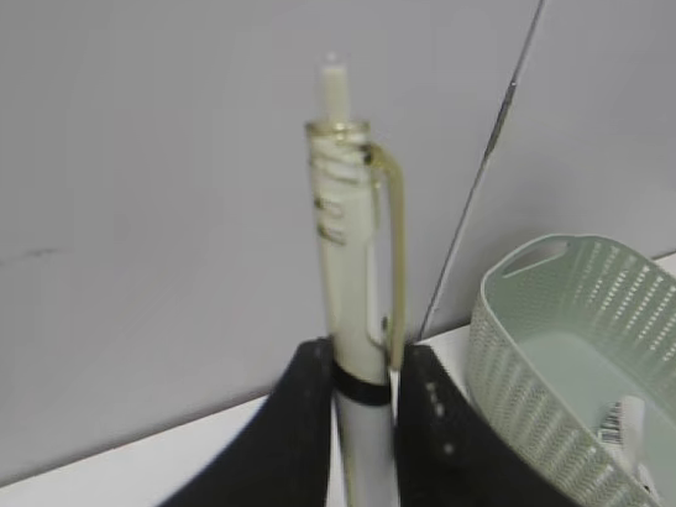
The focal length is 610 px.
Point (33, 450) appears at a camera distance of 35.0 cm.
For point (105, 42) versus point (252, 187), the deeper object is point (252, 187).
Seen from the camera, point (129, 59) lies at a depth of 22.4 cm.
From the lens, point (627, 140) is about 43.1 cm away.
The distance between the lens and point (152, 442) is 38.1 cm.
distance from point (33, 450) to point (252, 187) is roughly 19.8 cm
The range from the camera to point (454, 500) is 7.0 cm.
